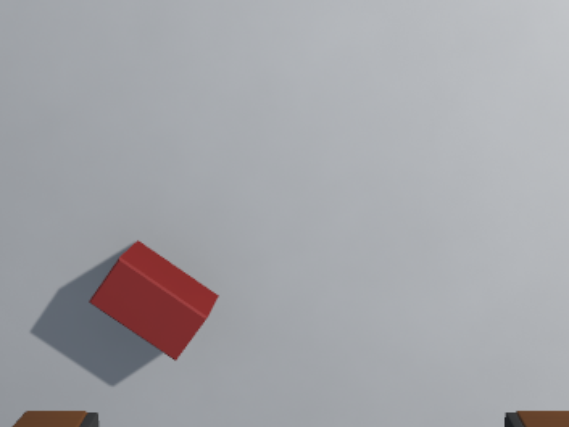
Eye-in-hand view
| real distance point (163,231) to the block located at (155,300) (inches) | 1.5 |
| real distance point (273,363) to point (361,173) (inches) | 4.2 |
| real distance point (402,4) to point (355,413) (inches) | 8.0 |
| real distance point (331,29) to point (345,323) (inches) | 5.6 |
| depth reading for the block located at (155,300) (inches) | 12.3 |
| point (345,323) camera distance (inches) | 13.3 |
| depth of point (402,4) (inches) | 11.7 |
